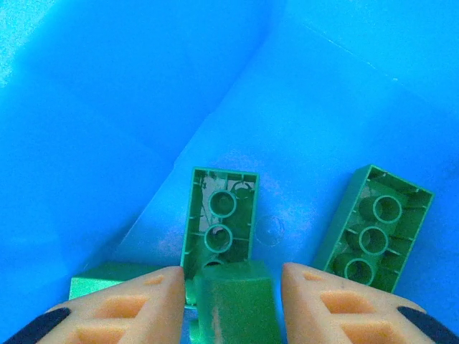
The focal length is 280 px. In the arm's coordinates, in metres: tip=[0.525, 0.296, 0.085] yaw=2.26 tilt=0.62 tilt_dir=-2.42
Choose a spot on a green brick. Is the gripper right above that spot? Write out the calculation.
Green brick: pixel (237, 308)
Where the gripper would land: (233, 278)
Error right in the picture: about 0.001 m
Error up in the picture: about -0.008 m
Picture right, in the arm's axes = (cos(yaw), sin(yaw)) = (cos(2.26), sin(2.26)) = (-0.636, 0.772)
Picture up, in the arm's axes = (-sin(yaw), cos(yaw)) = (-0.772, -0.636)
Move = error right * picture right + error up * picture up = 0.001 * (-0.636, 0.772) + (-0.008) * (-0.772, -0.636) = (0.006, 0.006) m
Goal = tip + move = (0.525, 0.296) + (0.006, 0.006) = (0.531, 0.302) m
Distance to move = sqrt(0.006^2 + 0.006^2) = 0.008 m
Lined up (within 0.02 m)? 0.008 < 0.02, so yes
